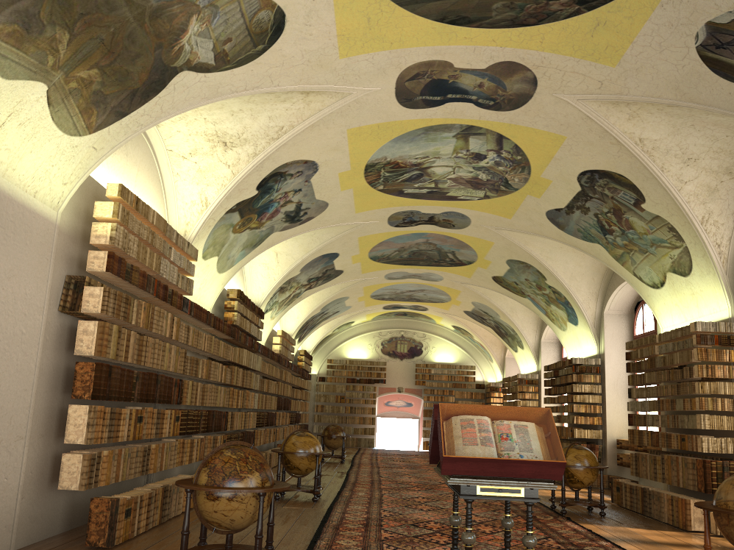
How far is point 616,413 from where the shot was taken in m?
19.7

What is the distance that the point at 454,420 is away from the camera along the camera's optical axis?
705cm

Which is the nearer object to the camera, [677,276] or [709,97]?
[709,97]

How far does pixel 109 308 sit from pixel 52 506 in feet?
9.09

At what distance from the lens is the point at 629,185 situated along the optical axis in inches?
518

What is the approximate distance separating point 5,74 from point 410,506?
33.8 feet

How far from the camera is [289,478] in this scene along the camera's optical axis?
1776 cm

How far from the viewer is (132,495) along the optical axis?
885 centimetres

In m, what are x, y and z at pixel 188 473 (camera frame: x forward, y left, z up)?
(14.71, 4.05, -4.52)

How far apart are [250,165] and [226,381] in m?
5.81

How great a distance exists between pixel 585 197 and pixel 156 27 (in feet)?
33.3

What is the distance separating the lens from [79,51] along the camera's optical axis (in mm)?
7211

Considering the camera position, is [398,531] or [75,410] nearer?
[75,410]

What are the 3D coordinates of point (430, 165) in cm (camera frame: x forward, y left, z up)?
(1506, -146, 251)

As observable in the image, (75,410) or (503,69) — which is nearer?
(75,410)

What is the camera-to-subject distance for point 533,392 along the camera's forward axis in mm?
28540

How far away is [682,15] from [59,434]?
9.98 m

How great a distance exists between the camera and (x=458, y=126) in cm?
1298

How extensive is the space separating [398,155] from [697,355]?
7213 mm

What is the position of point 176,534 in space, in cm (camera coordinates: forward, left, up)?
(926, 273, -372)

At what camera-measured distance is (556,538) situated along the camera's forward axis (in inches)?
402

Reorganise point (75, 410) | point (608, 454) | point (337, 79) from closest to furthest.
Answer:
point (75, 410) < point (337, 79) < point (608, 454)

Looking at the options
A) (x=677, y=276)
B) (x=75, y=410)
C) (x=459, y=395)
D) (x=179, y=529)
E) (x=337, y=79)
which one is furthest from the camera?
(x=459, y=395)
